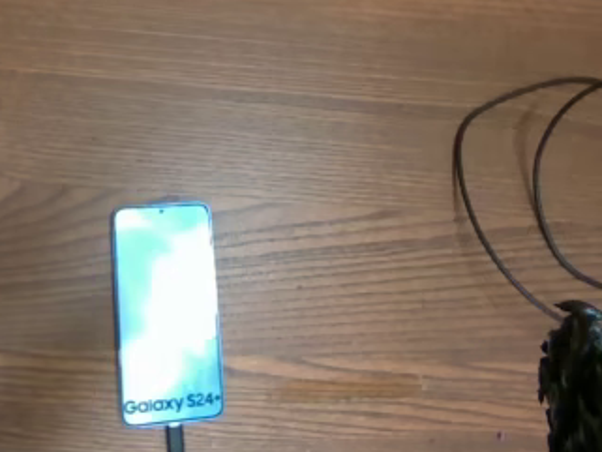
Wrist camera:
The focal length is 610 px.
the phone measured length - 0.16 m
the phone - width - 0.08 m
